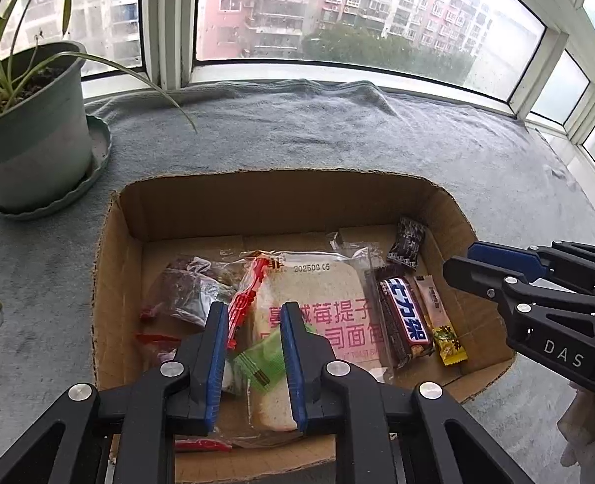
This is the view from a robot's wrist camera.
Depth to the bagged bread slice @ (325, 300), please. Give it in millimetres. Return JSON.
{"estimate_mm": 180}

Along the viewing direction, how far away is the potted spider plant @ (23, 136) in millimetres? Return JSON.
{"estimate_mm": 138}

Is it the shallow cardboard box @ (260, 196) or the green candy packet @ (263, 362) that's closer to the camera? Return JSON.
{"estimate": "green candy packet"}

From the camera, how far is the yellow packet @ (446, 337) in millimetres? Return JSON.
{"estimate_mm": 218}

